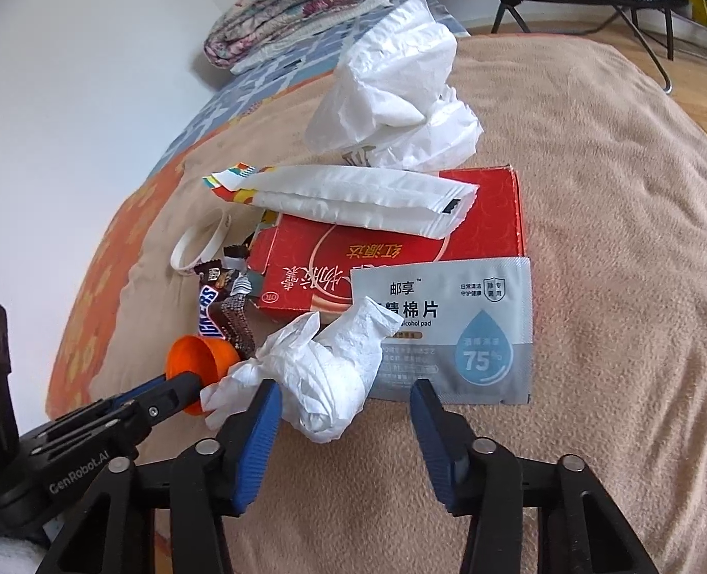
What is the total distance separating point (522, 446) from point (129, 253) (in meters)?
0.57

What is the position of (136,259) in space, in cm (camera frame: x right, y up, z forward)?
(-33.0, 4.7, 39.6)

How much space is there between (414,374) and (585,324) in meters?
0.08

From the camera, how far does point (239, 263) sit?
7.64 inches

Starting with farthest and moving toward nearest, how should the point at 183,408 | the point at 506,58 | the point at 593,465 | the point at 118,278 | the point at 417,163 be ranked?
the point at 118,278 → the point at 506,58 → the point at 417,163 → the point at 183,408 → the point at 593,465

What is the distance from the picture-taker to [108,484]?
4.8 cm

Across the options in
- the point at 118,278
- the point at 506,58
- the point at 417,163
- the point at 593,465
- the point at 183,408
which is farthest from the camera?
the point at 118,278

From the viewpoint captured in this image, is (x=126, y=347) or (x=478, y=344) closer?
(x=478, y=344)

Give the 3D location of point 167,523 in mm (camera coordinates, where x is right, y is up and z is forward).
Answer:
(-136, -170, 149)

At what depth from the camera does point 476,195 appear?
131 mm

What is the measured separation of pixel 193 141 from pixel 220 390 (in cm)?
80.4

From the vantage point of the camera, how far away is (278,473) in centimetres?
13.6

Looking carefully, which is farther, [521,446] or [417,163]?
[417,163]

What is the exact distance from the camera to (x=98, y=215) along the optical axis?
26.68 inches

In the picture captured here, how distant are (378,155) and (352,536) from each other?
190 millimetres

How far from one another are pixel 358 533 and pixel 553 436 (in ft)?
0.30

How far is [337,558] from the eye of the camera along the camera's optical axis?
10.3cm

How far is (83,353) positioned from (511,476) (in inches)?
23.40

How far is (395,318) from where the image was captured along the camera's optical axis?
0.12 meters

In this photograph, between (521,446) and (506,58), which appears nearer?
(521,446)

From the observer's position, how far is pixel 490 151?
0.18 metres

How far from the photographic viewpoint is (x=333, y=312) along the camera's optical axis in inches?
5.80

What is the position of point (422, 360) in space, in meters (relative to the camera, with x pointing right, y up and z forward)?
(0.028, -0.030, 0.124)
